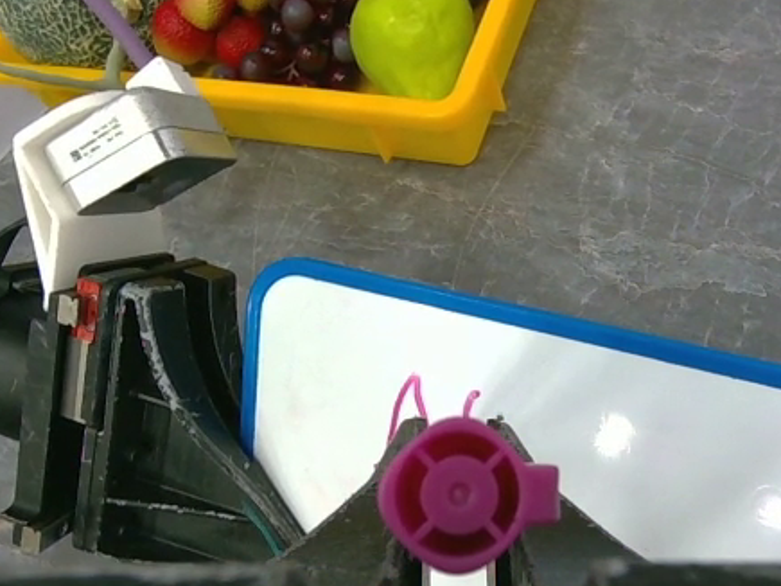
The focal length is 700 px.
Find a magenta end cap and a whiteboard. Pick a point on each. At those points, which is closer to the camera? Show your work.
Magenta end cap: pixel (458, 497), depth: about 8.0 cm
Whiteboard: pixel (706, 453), depth: about 19.3 cm
Compare the depths: 8.0 < 19.3
Closer: magenta end cap
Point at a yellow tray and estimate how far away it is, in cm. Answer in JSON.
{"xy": [429, 130], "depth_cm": 36.7}
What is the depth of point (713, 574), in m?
0.035
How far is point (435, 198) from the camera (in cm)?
41.2
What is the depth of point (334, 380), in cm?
23.3
